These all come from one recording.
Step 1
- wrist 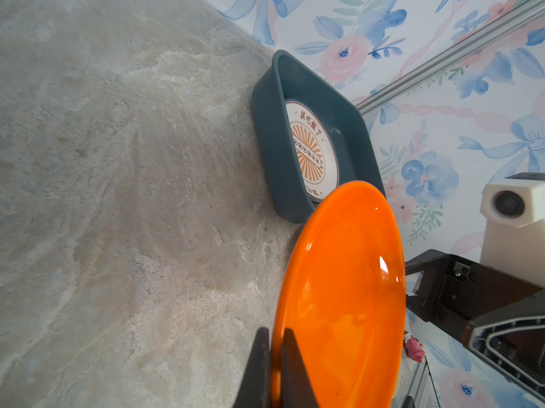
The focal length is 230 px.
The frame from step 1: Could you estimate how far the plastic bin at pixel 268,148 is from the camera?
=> 12.8 inches
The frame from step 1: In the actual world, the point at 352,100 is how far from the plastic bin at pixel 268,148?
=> 21.7 inches
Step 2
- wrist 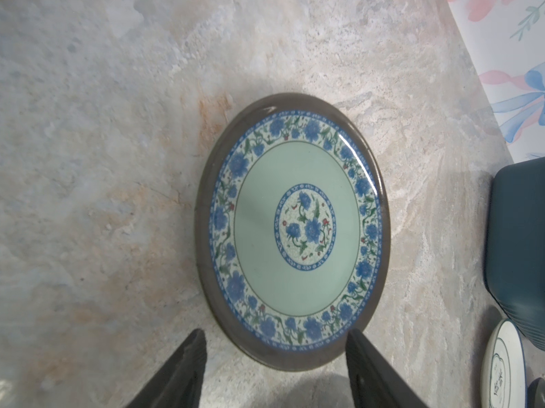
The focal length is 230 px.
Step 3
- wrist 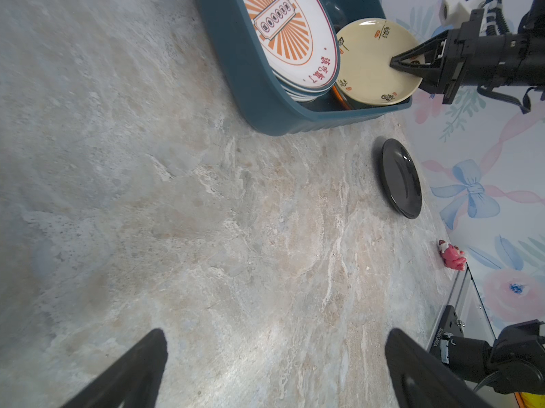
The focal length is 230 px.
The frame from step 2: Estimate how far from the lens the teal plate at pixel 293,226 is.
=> 5.7 inches
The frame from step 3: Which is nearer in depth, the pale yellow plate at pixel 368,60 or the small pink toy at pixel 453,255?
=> the pale yellow plate
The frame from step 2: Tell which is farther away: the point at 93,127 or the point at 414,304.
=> the point at 414,304
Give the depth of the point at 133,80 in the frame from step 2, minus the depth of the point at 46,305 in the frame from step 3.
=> -1.1 inches
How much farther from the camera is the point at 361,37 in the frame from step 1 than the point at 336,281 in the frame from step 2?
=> 14.0 inches
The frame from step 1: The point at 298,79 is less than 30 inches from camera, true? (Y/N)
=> Y
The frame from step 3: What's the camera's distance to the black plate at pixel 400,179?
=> 17.3 inches
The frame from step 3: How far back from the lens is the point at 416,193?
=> 18.0 inches
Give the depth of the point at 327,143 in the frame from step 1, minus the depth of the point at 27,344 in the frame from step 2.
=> 14.7 inches
